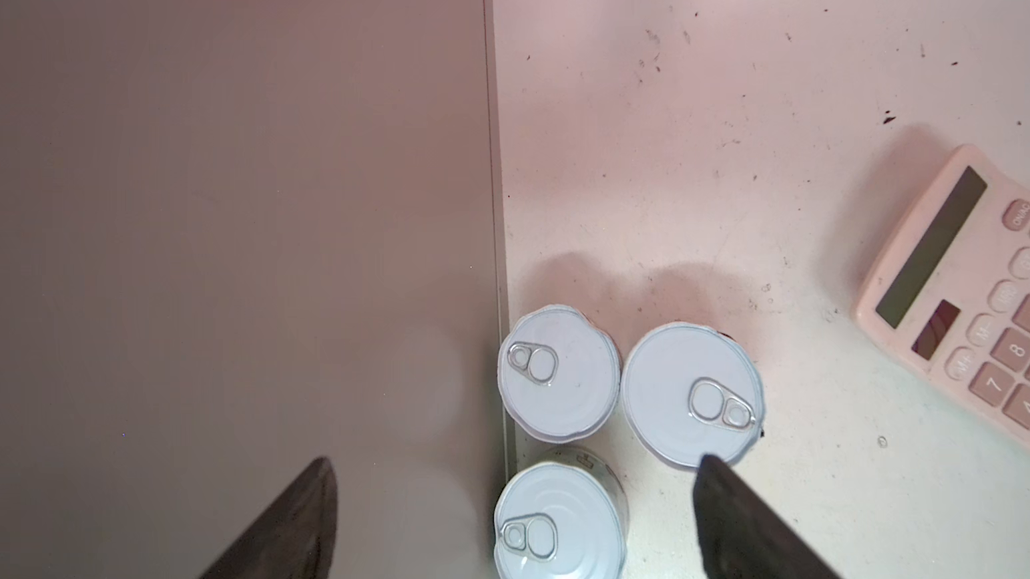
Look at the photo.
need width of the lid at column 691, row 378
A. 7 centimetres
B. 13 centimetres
A
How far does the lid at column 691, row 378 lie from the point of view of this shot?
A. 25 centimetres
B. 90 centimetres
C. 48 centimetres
A
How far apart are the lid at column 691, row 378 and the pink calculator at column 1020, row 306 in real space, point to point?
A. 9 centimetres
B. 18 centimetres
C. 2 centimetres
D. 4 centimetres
B
